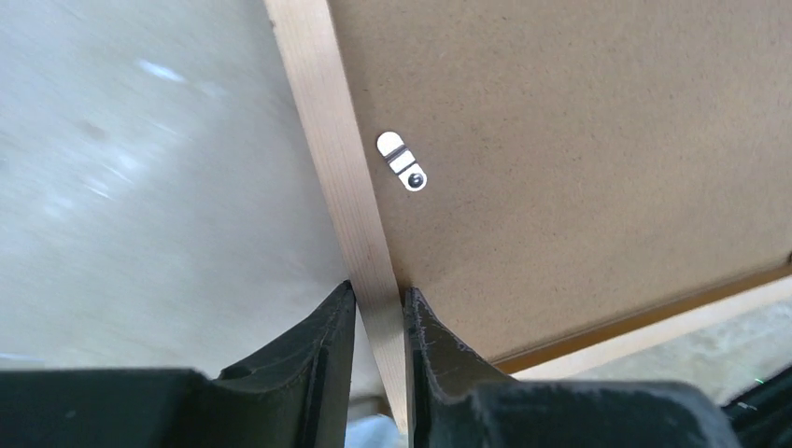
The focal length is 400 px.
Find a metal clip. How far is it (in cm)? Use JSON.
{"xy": [400, 159], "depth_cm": 13.4}
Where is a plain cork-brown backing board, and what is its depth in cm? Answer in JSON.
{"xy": [589, 116], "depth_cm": 14.3}
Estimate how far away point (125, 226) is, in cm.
12.9
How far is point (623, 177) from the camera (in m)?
0.16
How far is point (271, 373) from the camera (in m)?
0.07
